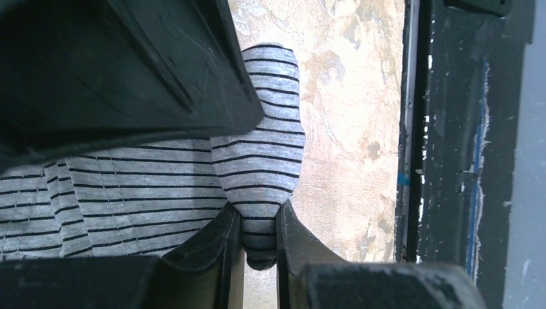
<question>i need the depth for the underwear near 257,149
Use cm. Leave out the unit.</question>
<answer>11.6</answer>
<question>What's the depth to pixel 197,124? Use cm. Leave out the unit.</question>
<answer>9.5</answer>
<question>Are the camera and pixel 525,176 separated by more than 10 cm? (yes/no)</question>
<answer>Yes.</answer>
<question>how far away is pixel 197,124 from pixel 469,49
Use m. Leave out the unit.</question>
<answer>0.236</answer>
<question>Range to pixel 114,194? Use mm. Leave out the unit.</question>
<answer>126</answer>
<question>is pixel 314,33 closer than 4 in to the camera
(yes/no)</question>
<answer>No.</answer>
